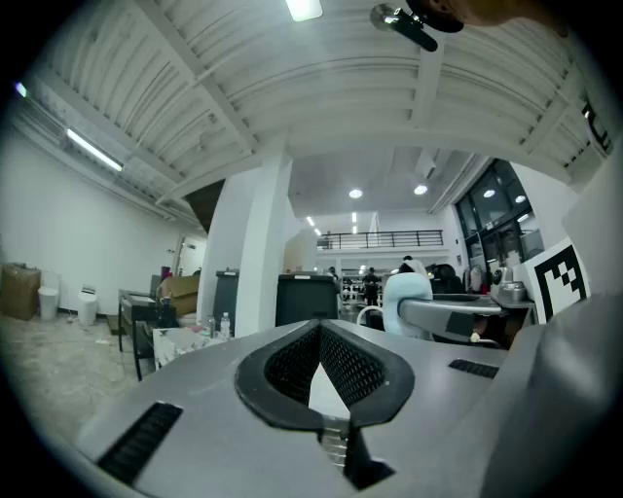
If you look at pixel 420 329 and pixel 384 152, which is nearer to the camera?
pixel 420 329

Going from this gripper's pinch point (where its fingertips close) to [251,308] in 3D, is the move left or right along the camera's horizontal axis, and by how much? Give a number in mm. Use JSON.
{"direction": "left", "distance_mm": 467}

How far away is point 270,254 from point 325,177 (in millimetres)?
4952

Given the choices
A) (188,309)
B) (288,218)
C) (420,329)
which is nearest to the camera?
(420,329)

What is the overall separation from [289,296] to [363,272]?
19.280 feet

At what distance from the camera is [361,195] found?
6.012 meters

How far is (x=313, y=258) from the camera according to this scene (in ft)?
8.216

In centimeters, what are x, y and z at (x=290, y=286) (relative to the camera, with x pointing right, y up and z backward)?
(-22.4, -33.7, -125.3)

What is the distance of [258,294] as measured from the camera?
3.203 ft

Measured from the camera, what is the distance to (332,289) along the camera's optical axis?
48.95 inches

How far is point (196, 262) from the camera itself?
3535 mm

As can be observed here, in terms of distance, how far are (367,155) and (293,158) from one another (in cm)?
380.0

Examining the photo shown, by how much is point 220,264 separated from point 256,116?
1777 mm

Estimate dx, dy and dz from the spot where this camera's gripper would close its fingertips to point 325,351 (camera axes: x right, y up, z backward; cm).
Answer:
(-0.1, -2.2, 1.6)

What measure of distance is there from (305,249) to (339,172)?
3.912 m

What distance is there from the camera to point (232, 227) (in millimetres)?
1822

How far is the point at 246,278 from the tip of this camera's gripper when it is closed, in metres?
1.076

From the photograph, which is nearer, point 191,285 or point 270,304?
point 270,304

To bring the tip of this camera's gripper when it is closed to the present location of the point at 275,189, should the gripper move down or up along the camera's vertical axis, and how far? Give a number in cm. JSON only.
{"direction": "up", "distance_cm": 56.9}

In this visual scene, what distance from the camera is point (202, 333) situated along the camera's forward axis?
91.0 cm

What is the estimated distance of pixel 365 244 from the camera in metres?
6.738

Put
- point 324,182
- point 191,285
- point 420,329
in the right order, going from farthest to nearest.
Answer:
point 324,182 > point 191,285 > point 420,329

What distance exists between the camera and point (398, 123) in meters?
1.112

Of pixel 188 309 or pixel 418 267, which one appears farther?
pixel 188 309

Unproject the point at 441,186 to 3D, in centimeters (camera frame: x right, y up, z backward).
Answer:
(508.0, 251.4, -469.1)

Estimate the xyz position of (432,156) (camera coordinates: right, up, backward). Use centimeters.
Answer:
(381.6, 302.4, -363.8)

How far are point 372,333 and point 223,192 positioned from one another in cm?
231.5
